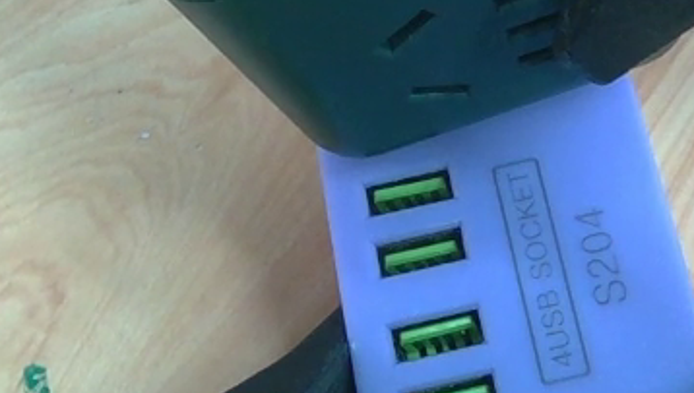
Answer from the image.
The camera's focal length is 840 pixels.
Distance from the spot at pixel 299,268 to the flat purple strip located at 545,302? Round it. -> The direct distance between the flat purple strip located at 545,302 and the spot at pixel 299,268 works out to 2 in.
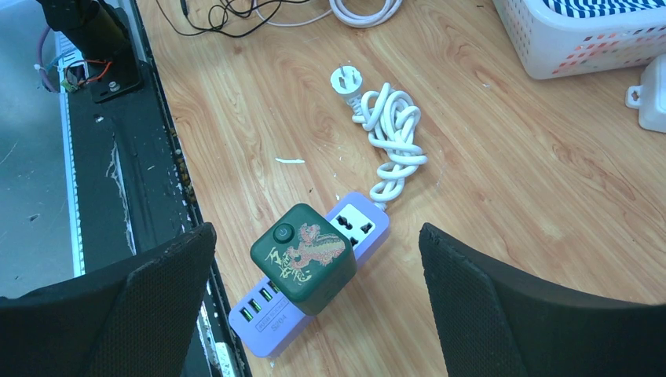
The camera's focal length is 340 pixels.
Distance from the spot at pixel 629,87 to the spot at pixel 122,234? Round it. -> The direct distance between the spot at pixel 122,234 and the spot at pixel 629,87 works out to 22 in.
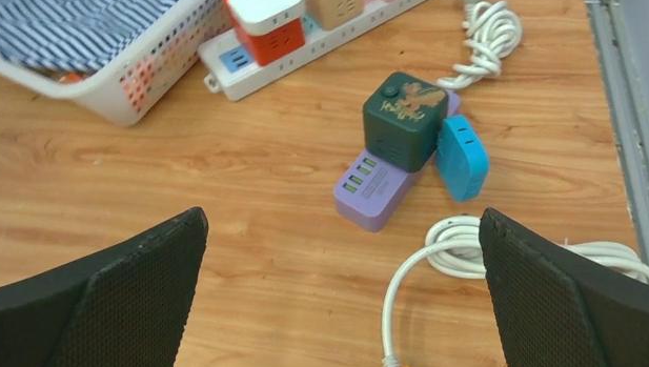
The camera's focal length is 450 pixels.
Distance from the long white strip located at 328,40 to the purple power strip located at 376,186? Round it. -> The direct distance between the purple power strip located at 376,186 and the long white strip located at 328,40 works out to 8 in.
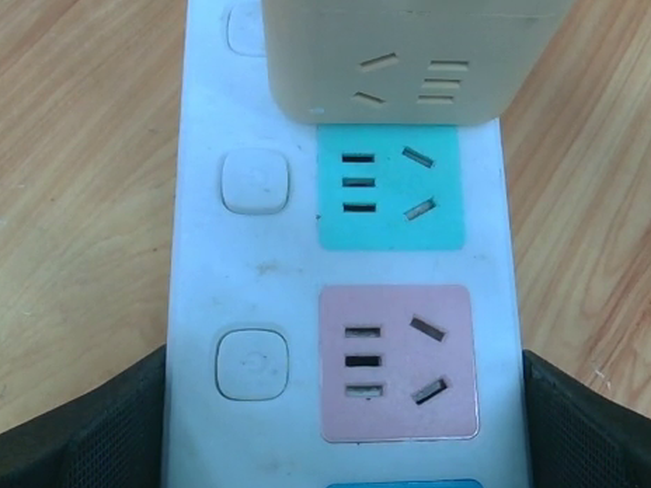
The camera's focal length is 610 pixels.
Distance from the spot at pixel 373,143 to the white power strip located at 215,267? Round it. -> The direct distance between the white power strip located at 215,267 and the spot at pixel 373,143 works out to 2 in.
